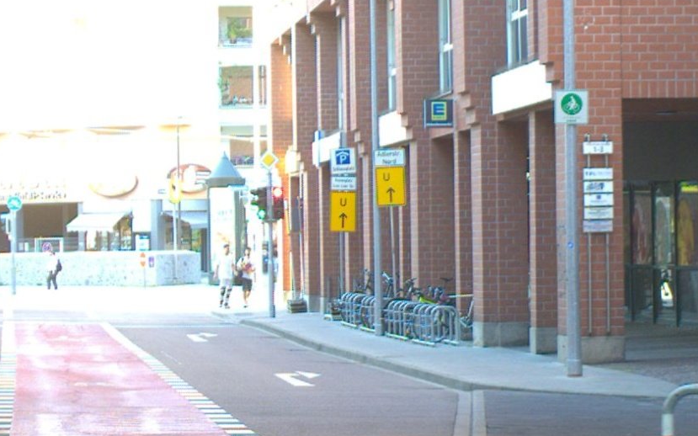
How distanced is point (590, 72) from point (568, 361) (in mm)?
4776

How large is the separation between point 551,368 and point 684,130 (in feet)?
28.4

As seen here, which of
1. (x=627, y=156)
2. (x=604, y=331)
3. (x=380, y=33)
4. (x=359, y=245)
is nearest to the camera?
(x=604, y=331)

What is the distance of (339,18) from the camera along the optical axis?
71.5m

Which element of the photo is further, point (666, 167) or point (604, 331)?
point (666, 167)

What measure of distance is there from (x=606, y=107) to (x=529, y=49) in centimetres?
1134

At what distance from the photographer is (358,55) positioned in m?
71.6

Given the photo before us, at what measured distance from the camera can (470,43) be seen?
5466 centimetres

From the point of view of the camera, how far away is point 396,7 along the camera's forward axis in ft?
204

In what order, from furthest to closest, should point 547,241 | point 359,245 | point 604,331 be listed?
point 359,245 > point 547,241 > point 604,331

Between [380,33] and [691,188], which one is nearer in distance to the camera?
[691,188]

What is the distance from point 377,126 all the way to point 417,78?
4.59 feet

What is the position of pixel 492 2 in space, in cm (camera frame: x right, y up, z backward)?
(233, 347, -4715)

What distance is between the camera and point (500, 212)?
156 feet

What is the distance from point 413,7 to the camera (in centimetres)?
6215

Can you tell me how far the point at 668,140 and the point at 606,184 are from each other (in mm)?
8436

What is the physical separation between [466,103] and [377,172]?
44.9 feet

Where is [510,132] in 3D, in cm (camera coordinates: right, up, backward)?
(263, 138, -4714)

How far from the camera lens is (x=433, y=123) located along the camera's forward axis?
5466cm

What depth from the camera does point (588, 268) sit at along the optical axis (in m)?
40.5

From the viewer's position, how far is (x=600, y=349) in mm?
36176

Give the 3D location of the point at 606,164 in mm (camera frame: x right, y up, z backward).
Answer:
(3520, 720, -39645)

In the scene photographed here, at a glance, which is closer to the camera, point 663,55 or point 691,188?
point 663,55
